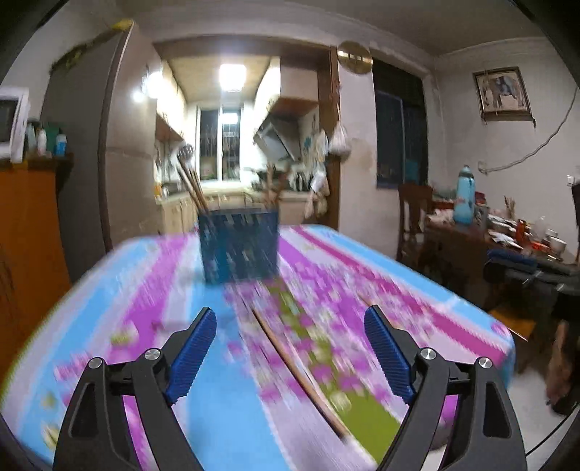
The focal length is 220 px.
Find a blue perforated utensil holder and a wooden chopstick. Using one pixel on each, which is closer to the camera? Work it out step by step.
Blue perforated utensil holder: at (238, 241), depth ≈ 37.5 cm
Wooden chopstick: at (333, 421), depth ≈ 14.7 cm
Comparison: 14.7 < 37.5
Closer: wooden chopstick
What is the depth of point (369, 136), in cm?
158.0
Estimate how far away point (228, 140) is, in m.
3.351
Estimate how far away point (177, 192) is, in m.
2.743
